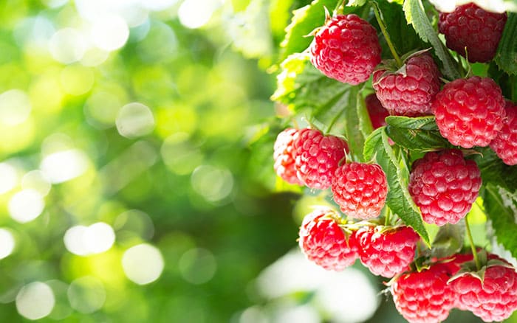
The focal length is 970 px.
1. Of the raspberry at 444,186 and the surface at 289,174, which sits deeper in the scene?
It would be the surface at 289,174.
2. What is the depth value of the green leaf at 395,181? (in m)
The depth is 0.286 m.
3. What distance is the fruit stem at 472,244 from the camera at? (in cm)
29.7 cm from the camera.
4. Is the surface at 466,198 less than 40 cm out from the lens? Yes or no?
Yes
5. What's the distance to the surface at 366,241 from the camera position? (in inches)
It's about 11.6 in away.
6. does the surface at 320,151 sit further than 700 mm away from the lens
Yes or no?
No
